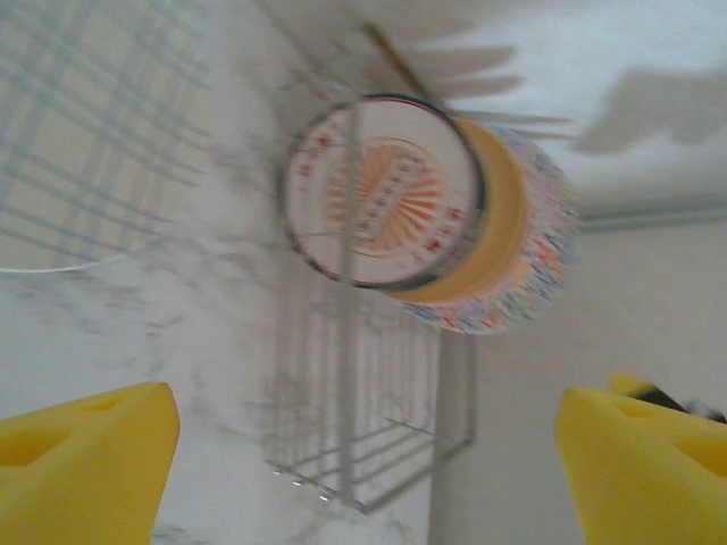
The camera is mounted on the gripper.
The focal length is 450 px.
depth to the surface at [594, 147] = 0.59m
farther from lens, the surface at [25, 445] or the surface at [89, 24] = The surface at [89, 24]
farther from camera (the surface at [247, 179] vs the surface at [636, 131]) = The surface at [636, 131]
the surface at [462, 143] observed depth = 0.39m
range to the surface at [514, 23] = 0.41m
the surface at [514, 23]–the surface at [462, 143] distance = 0.13m
